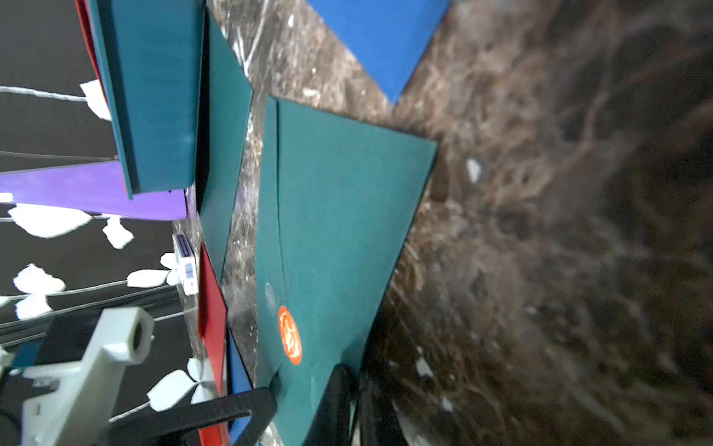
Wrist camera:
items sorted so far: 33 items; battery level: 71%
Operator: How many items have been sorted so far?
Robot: So far, 33 items have been sorted.
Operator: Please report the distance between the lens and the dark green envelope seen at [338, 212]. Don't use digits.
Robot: Ten centimetres.
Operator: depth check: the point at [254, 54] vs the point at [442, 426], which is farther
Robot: The point at [254, 54].
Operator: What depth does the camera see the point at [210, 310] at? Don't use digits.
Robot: Thirty-six centimetres.
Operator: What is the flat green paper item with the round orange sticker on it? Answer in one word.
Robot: Envelope
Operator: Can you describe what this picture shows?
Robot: A gripper reaches down to a green envelope with an orange round sticker on a brown marbled surface, with other colourful paper items and white petal-like shapes on strings nearby.
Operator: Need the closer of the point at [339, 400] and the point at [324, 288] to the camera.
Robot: The point at [339, 400].
